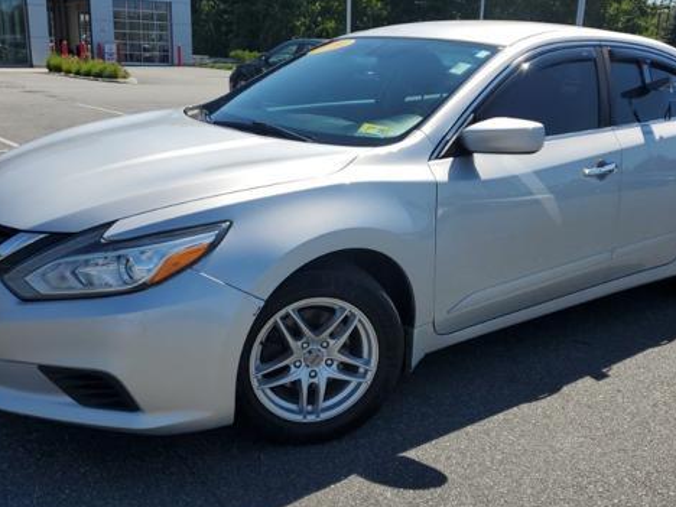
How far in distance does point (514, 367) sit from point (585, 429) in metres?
0.63

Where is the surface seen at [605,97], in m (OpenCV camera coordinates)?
(1.40, -0.81, 3.90)

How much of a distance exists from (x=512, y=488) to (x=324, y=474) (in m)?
0.68

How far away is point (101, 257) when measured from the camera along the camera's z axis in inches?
97.8

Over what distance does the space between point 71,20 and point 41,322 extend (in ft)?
139

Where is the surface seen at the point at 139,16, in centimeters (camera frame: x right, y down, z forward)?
(-1052, -1257, 4029)

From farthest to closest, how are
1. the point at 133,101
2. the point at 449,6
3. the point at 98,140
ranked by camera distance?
the point at 449,6
the point at 133,101
the point at 98,140

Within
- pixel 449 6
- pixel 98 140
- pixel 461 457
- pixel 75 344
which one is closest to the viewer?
pixel 75 344

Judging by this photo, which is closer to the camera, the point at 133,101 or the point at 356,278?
the point at 356,278

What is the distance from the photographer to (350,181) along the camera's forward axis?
2.88 meters

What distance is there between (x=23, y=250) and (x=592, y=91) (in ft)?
9.23

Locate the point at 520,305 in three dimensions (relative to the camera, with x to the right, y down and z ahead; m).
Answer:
(0.86, 0.24, 3.55)

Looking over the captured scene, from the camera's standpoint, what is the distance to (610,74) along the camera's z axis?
396 cm

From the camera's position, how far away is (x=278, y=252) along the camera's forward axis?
2619 millimetres

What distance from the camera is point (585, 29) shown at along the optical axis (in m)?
4.09

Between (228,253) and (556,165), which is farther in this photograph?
(556,165)

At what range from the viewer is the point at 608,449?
9.87 ft

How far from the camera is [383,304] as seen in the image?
295cm

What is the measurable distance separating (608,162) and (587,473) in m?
1.61

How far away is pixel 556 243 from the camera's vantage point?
3553mm

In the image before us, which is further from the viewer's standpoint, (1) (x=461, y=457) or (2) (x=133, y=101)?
(2) (x=133, y=101)

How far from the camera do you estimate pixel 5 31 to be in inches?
1366

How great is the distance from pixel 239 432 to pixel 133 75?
28.7 m
